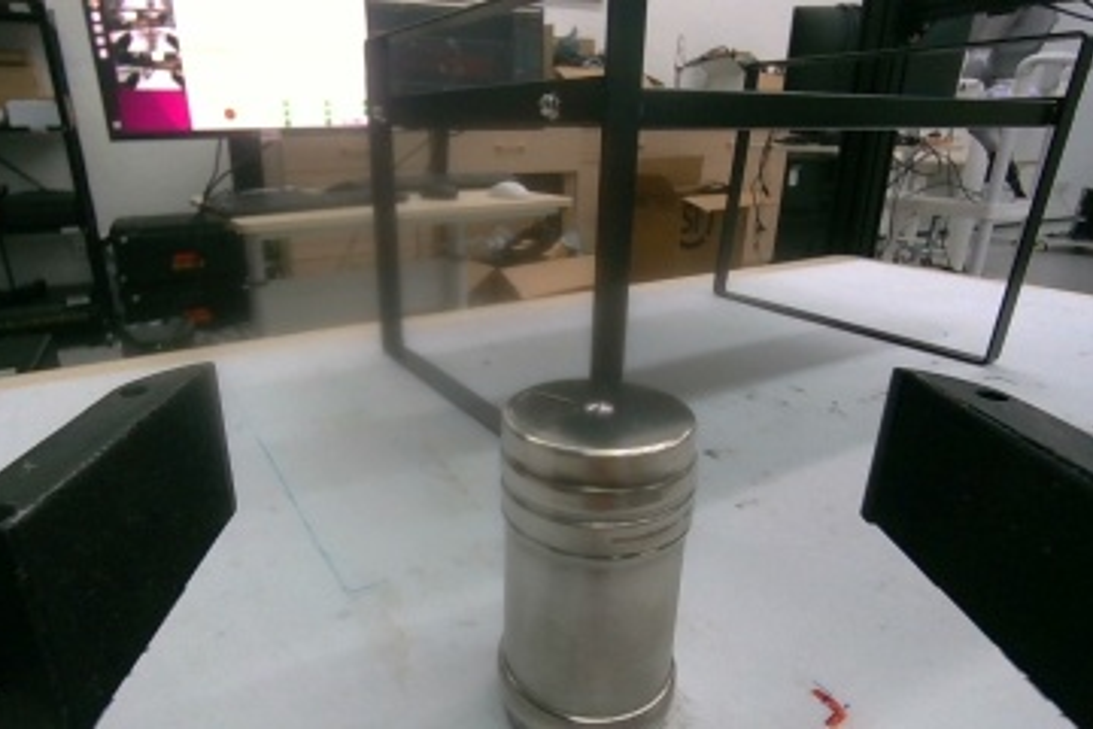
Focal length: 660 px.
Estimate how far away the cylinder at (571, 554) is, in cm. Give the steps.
Real size ≈ 3.6 cm
Edge pixels: (509, 553), (682, 556)
Apparent size = √((682 - 509)² + (556 - 553)²) = 173 px
Depth = focal length · real size / apparent size = 660 · 3.6 / 173 = 13.7 cm
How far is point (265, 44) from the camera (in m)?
1.50
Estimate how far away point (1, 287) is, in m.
2.65
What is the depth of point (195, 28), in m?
1.43
